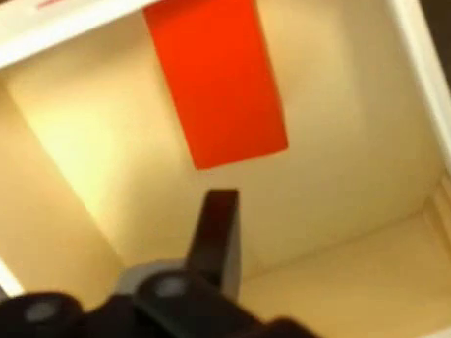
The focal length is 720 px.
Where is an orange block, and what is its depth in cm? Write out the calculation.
Location: (220, 78)
Endpoints: (167, 86), (268, 57)
Apparent span = √((268 - 167)² + (86 - 57)²) = 105 px
Real span ≈ 3.2 cm
Distance = focal length × real span / apparent span = 720 × 3.2 / 105 = 21.9 cm
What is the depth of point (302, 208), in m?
0.261
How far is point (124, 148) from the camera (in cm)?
24.6
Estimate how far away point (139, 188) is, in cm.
25.4
